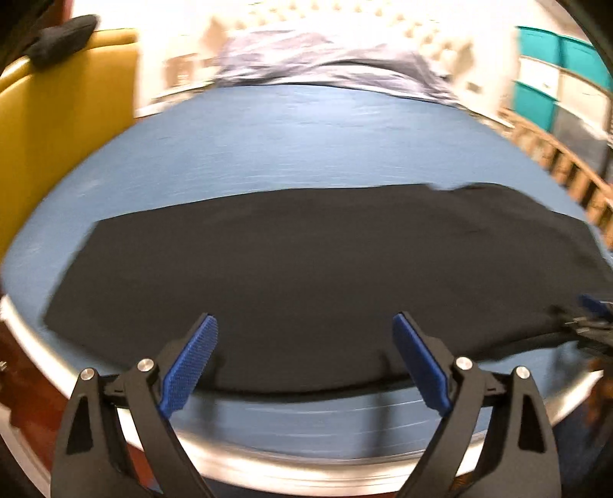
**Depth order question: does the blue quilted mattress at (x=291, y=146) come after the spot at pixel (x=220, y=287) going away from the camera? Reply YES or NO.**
YES.

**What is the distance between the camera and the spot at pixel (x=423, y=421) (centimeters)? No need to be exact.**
The camera is 12 centimeters from the spot at pixel (x=423, y=421).

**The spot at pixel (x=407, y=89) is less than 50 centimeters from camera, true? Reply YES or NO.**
NO.

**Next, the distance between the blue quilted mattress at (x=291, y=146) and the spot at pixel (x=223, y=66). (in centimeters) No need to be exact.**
It comes to 154 centimeters.

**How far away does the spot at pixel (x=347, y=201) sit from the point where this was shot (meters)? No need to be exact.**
The depth is 0.26 meters.

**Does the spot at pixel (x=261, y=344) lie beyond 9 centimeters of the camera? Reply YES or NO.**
YES.

